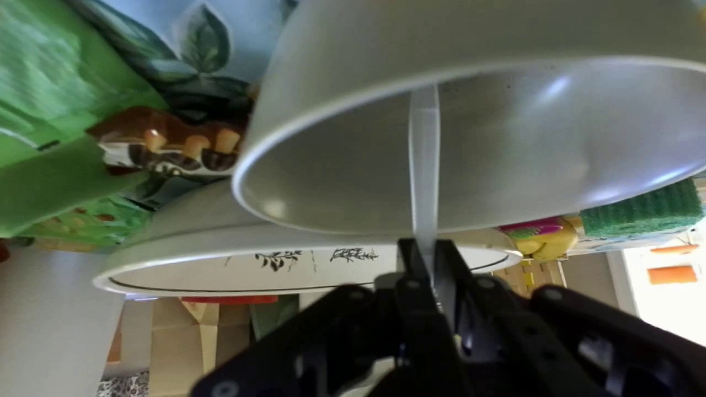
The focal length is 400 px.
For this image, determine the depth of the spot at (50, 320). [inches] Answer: Around 14.7 in
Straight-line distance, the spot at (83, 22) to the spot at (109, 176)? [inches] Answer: Around 3.8 in
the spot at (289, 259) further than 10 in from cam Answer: Yes
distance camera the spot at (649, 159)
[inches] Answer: Around 5.4 in
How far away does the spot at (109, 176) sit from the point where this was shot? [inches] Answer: Around 8.5 in
